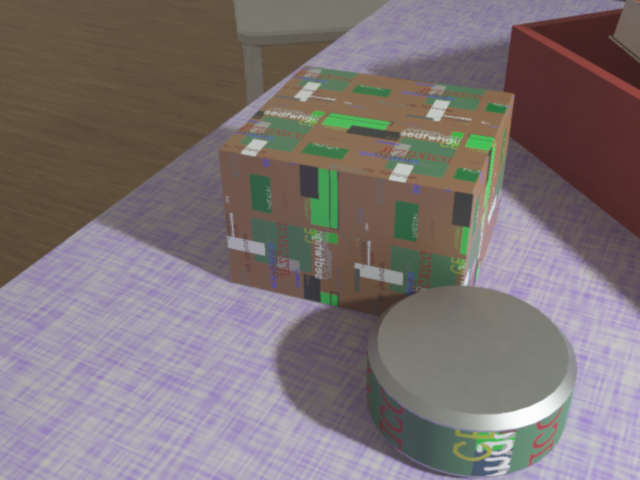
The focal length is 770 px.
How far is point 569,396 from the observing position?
0.972 feet

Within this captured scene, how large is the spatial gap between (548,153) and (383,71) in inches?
7.42

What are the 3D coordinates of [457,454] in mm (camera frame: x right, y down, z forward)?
(52, 81, 291)

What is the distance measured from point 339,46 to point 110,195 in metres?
1.335

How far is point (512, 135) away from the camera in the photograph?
0.536m

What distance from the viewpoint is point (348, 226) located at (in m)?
0.358

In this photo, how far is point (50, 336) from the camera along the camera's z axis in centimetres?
37.5

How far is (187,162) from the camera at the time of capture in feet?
1.693

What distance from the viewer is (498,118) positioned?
382mm

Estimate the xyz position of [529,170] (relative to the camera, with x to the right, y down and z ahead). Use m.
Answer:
(0.137, -0.045, 0.500)

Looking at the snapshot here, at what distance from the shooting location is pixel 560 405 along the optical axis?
0.291m

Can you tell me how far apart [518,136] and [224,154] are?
9.81 inches

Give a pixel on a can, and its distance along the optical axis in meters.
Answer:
[469, 380], 0.297 meters

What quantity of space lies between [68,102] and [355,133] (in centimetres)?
217.6

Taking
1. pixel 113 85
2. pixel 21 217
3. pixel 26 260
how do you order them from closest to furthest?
pixel 26 260
pixel 21 217
pixel 113 85

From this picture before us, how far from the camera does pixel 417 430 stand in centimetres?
29.4

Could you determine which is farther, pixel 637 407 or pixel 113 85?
pixel 113 85

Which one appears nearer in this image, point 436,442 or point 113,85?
point 436,442
